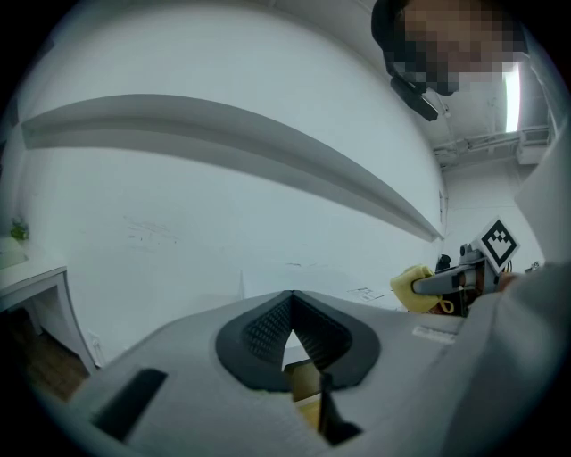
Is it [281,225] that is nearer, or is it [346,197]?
[281,225]

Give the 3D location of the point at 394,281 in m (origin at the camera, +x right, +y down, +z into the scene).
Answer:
(0.208, 0.105, 0.209)

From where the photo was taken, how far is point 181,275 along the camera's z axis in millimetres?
416

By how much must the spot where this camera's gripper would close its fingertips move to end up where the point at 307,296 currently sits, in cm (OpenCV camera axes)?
(0.7, 0.0, -1.4)

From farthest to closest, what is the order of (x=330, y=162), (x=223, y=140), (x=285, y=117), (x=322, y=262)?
1. (x=322, y=262)
2. (x=330, y=162)
3. (x=223, y=140)
4. (x=285, y=117)

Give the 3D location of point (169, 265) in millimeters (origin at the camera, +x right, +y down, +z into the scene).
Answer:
(-441, 142, 398)

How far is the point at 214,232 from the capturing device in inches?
18.48

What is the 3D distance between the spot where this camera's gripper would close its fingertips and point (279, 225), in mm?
467

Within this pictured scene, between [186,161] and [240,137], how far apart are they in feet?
0.79

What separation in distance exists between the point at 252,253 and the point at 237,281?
0.416 ft

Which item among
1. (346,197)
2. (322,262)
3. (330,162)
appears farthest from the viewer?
(346,197)

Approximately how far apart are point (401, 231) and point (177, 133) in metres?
1.71

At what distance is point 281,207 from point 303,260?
0.26 metres

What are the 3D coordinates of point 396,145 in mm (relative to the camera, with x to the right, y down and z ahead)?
(791, -593, 725)

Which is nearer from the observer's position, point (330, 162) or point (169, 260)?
point (169, 260)

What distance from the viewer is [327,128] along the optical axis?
1.539 feet

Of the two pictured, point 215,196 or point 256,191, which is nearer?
point 215,196

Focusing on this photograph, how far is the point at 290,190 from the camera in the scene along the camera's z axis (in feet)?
1.94

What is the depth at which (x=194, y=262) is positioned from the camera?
0.44 meters

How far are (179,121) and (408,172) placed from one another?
1.43 metres

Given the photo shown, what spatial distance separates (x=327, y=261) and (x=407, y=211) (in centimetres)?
96.1

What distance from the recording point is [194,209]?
44.0 centimetres

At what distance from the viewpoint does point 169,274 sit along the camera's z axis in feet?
1.30

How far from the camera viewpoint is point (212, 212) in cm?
46.7

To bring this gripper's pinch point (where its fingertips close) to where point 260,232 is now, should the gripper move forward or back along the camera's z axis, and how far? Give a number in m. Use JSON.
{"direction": "forward", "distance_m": 0.428}

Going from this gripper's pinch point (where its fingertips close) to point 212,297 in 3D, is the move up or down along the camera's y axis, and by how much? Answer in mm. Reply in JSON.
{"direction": "down", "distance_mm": 225}

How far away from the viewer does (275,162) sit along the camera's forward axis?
561 millimetres
